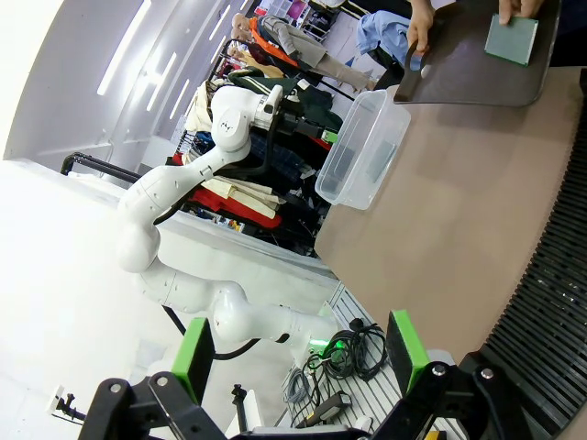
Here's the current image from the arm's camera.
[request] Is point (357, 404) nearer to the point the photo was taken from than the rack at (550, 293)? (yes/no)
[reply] No.
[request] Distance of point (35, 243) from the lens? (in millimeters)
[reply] 1670 millimeters.
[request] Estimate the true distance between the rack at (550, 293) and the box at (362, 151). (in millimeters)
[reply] 548 millimeters.
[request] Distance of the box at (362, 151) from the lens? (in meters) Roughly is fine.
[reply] 0.77 meters.
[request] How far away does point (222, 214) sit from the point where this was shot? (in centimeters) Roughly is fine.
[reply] 218 centimeters.
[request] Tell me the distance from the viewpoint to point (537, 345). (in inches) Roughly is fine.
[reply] 12 inches.
